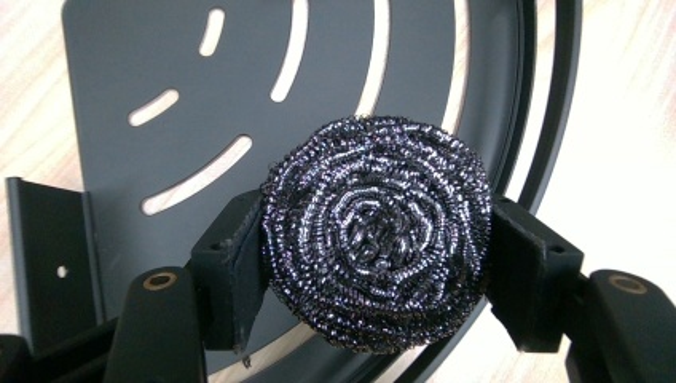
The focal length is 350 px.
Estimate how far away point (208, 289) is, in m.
0.069
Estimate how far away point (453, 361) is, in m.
0.151
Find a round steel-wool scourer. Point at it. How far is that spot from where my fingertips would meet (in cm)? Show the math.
Where the fingertips would meet: at (367, 214), depth ≈ 11.4 cm
Round steel-wool scourer: at (377, 193), depth ≈ 8.0 cm
Forward = object depth − fingertip depth = 8.0 − 11.4 = -3.4 cm
Right of the fingertips ≈ -0.1 cm
Down from the fingertips ≈ -0.7 cm
Straight-line distance = √(forward² + right² + down²) = √((-3.4)² + (-0.1)² + (-0.7)²) = 3.5 cm
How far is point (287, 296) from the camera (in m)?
0.082
